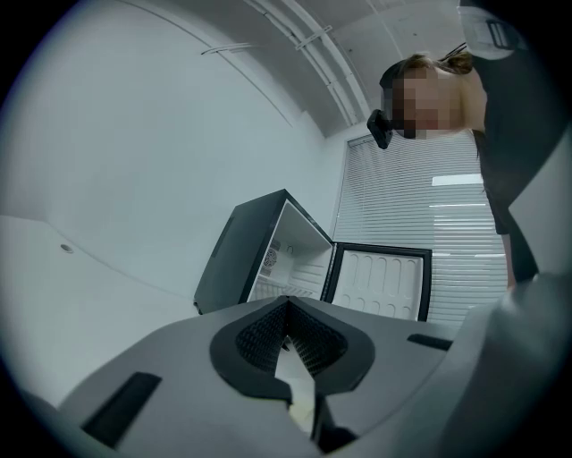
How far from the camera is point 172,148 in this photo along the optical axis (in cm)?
43.4

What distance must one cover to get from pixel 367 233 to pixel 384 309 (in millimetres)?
399

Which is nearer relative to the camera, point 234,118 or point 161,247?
point 161,247

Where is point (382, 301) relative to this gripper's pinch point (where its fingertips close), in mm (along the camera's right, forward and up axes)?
(359, 306, -220)

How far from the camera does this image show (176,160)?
1.483 ft

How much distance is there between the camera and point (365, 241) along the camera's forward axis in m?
0.66

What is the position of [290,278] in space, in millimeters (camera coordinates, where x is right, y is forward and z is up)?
(23, 697, -259)

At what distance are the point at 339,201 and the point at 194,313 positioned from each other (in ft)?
3.36

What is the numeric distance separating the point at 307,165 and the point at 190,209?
96.3 centimetres

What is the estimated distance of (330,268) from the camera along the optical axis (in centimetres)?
59.7

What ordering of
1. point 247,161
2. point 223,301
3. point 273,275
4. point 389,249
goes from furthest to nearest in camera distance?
point 247,161 > point 273,275 > point 389,249 > point 223,301

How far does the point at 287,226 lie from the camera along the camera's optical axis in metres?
0.56

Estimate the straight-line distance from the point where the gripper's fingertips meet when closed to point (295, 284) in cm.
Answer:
59.5

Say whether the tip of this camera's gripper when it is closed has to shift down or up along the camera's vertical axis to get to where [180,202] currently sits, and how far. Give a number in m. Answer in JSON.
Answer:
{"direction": "up", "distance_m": 0.168}

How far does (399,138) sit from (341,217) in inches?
35.78

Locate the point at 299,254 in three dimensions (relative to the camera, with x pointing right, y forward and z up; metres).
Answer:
(0.078, 0.734, -0.134)

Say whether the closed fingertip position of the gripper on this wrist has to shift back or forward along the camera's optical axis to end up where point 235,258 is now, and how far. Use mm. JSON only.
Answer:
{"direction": "forward", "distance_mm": 280}

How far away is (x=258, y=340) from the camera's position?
0.224 ft

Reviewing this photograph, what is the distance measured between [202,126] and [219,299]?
0.78 metres

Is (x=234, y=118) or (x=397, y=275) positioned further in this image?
(x=234, y=118)

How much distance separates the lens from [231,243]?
18.22 inches

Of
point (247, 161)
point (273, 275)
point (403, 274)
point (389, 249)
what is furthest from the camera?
point (247, 161)

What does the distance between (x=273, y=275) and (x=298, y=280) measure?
0.439 ft

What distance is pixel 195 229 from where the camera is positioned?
20.27 inches

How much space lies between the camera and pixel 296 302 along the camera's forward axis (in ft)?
0.31

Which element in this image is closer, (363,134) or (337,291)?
(337,291)

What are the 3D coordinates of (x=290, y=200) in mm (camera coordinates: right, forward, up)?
(17, 426, 94)
